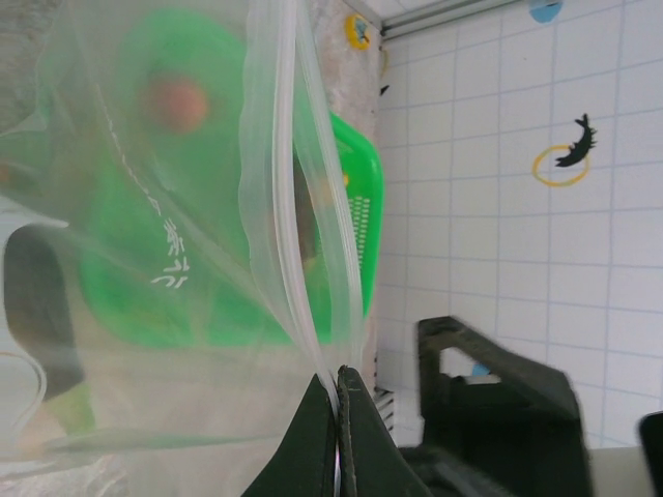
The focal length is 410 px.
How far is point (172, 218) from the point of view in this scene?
0.371 meters

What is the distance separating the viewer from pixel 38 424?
1.040 feet

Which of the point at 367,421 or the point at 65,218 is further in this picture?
the point at 65,218

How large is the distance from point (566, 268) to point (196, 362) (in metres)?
0.578

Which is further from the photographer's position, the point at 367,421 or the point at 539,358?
the point at 539,358

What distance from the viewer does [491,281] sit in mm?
719

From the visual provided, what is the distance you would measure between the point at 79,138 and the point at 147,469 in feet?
1.037

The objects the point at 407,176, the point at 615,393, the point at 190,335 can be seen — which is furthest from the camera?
the point at 407,176

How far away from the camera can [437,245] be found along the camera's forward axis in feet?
2.538

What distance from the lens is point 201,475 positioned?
1.400 feet

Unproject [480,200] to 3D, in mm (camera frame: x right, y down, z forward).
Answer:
(268, -90, 725)

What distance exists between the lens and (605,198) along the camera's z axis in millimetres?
617

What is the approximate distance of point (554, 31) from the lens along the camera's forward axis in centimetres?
64.5

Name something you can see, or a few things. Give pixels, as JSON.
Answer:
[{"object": "zipper", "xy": [282, 197]}]

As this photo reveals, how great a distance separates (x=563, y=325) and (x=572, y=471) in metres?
0.586

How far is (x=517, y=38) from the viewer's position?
0.678 metres

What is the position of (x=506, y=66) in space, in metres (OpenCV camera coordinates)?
(0.301, -0.315, 0.690)

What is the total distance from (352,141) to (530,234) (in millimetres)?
373
